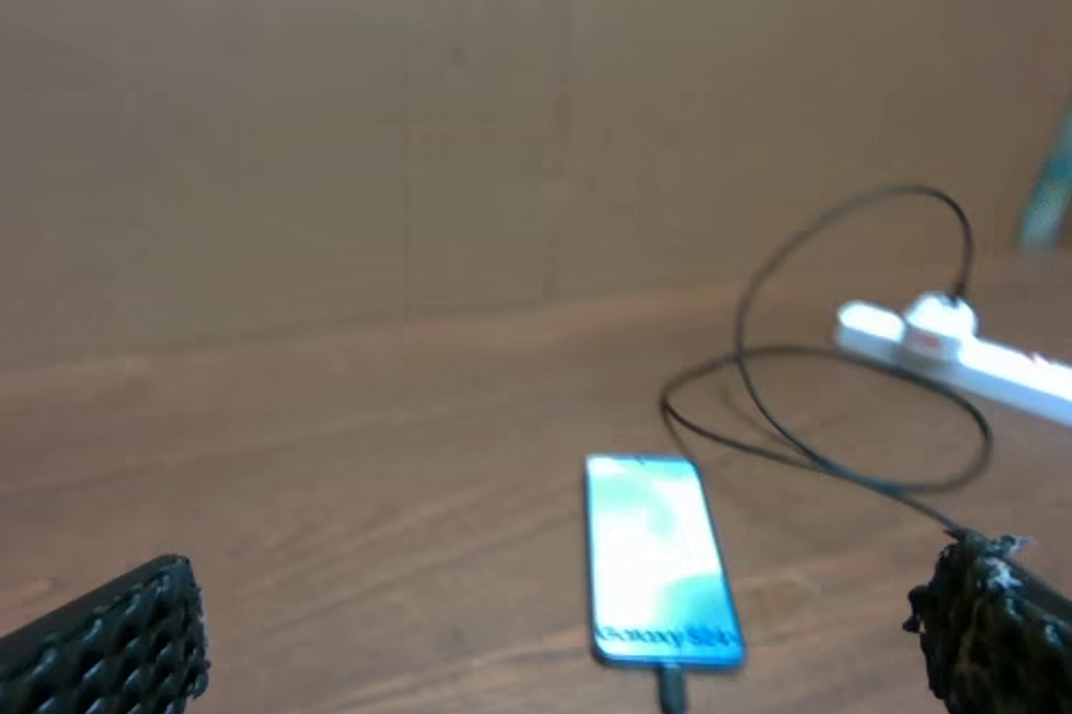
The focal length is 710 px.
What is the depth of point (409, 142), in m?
0.598
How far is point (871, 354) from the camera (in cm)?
63.7
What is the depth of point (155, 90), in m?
0.513
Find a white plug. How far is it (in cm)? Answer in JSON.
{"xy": [925, 341], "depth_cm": 59.2}
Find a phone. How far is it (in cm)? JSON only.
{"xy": [665, 623], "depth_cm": 36.1}
